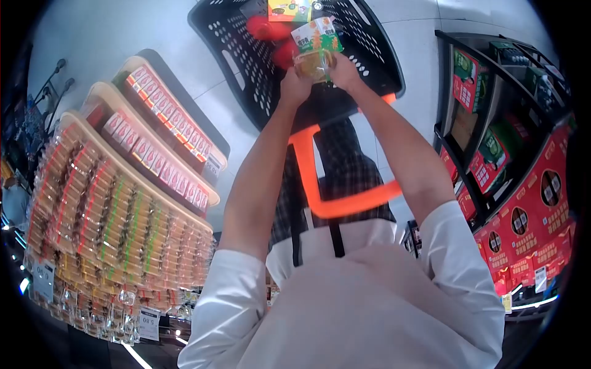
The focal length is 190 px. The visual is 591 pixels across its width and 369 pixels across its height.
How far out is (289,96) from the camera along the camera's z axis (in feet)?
1.191

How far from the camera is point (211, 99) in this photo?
40.09 inches

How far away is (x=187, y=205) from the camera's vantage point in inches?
33.33

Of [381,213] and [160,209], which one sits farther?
[160,209]

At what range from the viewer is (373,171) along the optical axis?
509 millimetres

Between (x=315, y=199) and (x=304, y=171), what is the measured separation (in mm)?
73

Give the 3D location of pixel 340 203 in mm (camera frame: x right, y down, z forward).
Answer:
(97, 58, 363)

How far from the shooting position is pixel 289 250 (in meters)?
0.473

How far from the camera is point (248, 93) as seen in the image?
18.31 inches

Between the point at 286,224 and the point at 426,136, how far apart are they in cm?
136.5

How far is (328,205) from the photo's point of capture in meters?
0.376

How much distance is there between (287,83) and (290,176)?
0.296 meters

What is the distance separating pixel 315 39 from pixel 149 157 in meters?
0.800

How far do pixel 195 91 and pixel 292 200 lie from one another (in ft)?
2.979

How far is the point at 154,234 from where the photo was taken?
611mm

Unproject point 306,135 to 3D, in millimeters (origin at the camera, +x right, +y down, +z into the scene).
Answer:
(40, -97, 473)

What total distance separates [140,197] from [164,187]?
0.150 m

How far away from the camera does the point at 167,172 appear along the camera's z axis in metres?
0.770

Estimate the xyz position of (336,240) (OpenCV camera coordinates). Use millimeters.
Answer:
(104, 151, 406)
